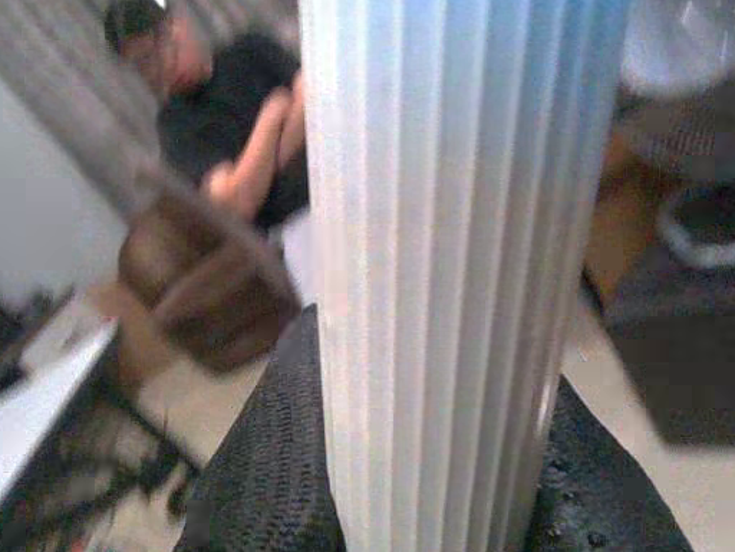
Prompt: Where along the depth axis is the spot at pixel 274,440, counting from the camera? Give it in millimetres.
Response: ~63mm

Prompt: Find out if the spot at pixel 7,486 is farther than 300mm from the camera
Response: Yes

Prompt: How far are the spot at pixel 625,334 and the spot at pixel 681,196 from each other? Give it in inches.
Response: ~11.5in

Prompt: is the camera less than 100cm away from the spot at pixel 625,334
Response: Yes

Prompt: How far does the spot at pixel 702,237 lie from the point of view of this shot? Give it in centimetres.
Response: ~87.5cm

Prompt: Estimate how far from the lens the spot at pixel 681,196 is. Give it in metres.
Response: ~0.973m

